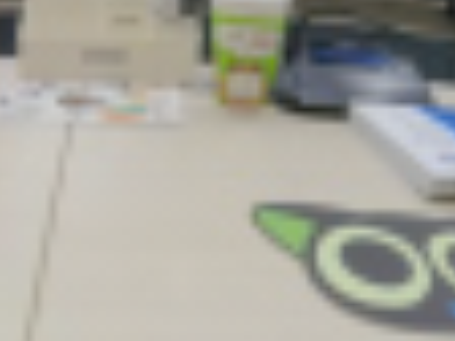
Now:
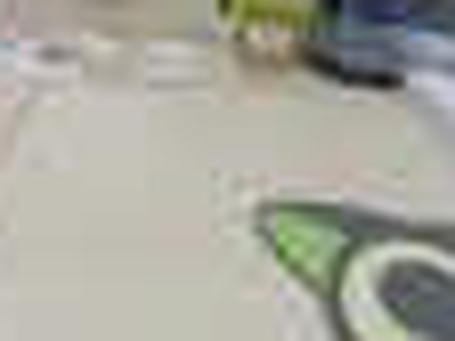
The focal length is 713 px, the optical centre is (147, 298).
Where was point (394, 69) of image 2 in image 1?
[342, 101]
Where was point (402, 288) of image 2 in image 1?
[355, 254]
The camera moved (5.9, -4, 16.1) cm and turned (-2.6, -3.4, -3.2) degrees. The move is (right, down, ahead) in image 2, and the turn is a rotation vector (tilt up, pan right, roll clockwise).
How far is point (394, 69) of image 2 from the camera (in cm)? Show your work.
Match in image 1: (342, 101)
Lens distortion: too large to triangulate
Estimated depth ≈ 58.1 cm
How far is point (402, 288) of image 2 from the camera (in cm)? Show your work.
Match in image 1: (355, 254)
Lens distortion: too large to triangulate
Estimated depth ≈ 33.5 cm
